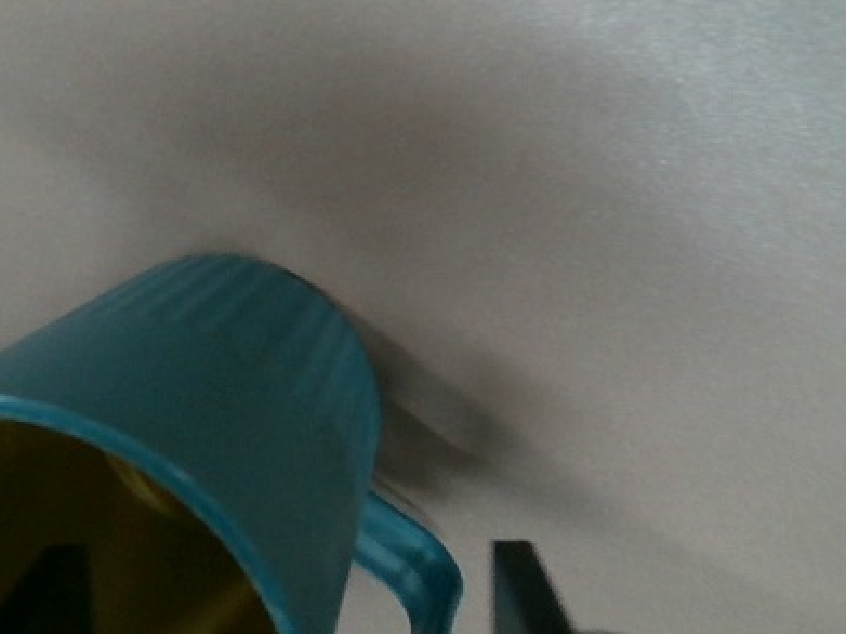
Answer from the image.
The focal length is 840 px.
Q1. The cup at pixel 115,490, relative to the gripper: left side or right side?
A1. The answer is left.

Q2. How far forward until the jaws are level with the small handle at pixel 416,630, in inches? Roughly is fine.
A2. Estimated 1 in.

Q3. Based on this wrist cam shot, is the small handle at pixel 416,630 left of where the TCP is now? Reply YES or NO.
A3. NO.

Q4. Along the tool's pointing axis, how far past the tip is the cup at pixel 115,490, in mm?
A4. 33 mm along the approach axis.

